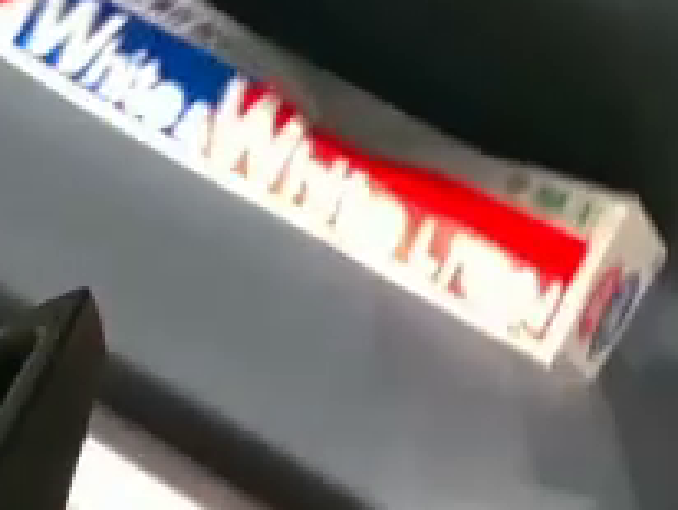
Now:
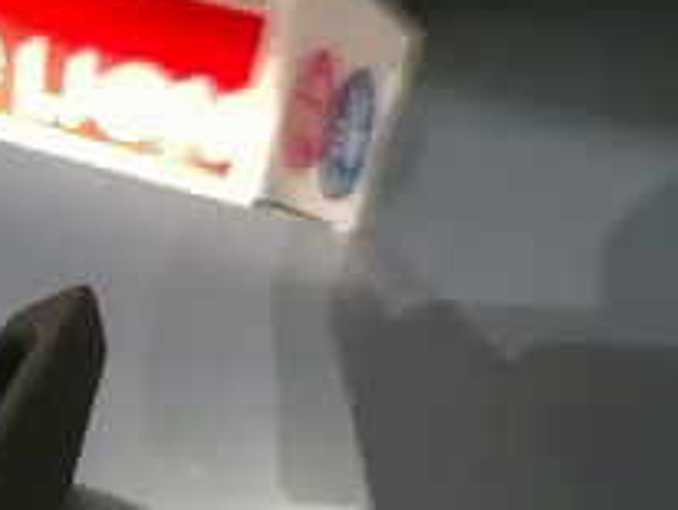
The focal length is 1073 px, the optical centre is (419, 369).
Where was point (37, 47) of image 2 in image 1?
[431, 227]
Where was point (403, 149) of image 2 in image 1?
[637, 325]
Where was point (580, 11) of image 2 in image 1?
out of view
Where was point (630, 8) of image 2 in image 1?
out of view
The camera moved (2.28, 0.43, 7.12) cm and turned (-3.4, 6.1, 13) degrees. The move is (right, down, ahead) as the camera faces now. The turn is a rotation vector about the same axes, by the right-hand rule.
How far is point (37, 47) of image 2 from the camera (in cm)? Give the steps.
In image 1: (431, 227)
Lens distortion: small
Corrected for the turn = (431, 227) rotated by (3.4, -6.1, -13) degrees = (277, 175)
Disparity in x = 277 - 37 = 240 px
Pixels from centre = 277 - 419 = -142 px
Depth = (focal length × move right - pixels from centre × move ahead) / disparity = (1073 × 2.28 - (-142) × 7.12) / 240 = (2446.44 - (-1011.04)) / 240 = 3457.48 / 240 = 14.4 cm
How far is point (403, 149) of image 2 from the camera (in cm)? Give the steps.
In image 1: (637, 325)
Lens distortion: small
Corrected for the turn = (637, 325) rotated by (3.4, -6.1, -13) degrees = (500, 228)
Disparity in x = 500 - 403 = 97 px
Pixels from centre = 500 - 419 = 81 px
Depth = (focal length × move right - pixels from centre × move ahead) / disparity = (1073 × 2.28 - 81 × 7.12) / 97 = (2446.44 - 576.72) / 97 = 1869.72 / 97 = 19.3 cm
